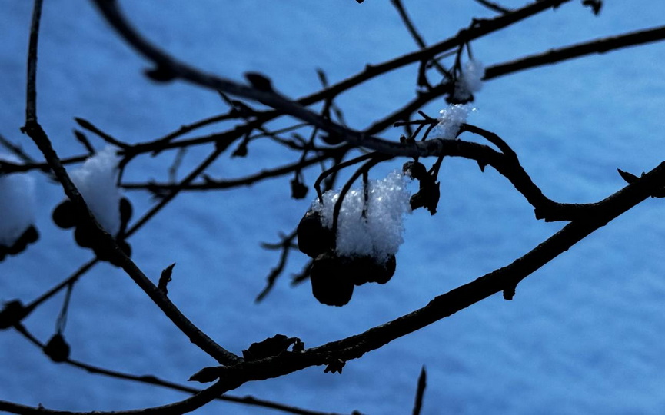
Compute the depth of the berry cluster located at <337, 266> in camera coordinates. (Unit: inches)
about 8.3in
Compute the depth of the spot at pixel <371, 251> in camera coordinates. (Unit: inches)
about 8.3in
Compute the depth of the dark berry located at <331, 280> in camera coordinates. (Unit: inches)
about 8.2in
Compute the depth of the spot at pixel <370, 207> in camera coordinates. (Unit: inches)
about 8.5in
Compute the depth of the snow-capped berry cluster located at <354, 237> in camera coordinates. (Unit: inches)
about 8.3in
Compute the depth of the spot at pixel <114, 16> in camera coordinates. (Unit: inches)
about 4.8in
